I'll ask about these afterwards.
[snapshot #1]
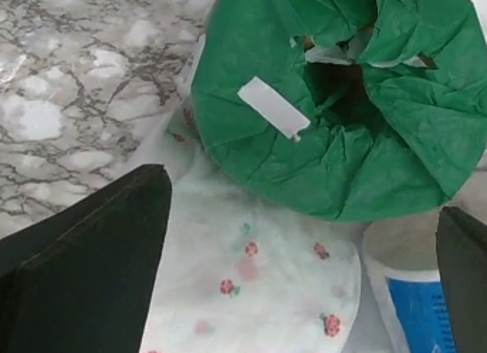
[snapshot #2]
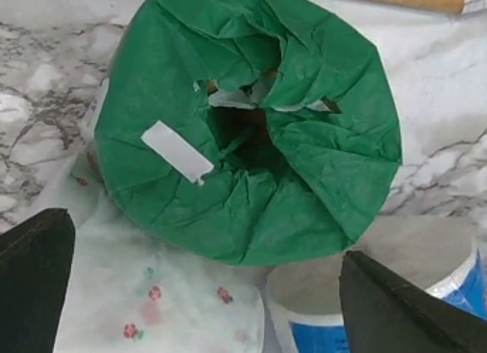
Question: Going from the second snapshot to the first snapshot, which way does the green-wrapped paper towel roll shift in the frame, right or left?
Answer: right

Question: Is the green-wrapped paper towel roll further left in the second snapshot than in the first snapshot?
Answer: yes

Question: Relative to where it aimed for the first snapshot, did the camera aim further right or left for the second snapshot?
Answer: right

